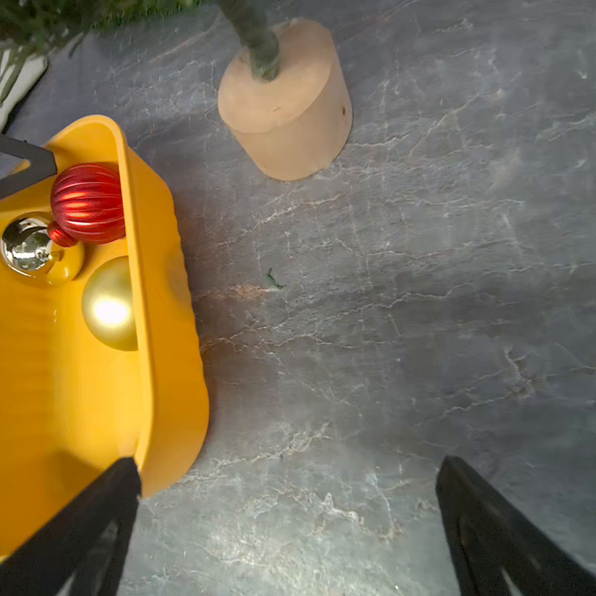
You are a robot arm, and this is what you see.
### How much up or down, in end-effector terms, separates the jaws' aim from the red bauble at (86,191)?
up: 1.6 in

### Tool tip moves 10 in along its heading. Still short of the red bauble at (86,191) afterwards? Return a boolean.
false

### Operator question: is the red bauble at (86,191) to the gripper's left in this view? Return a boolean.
true

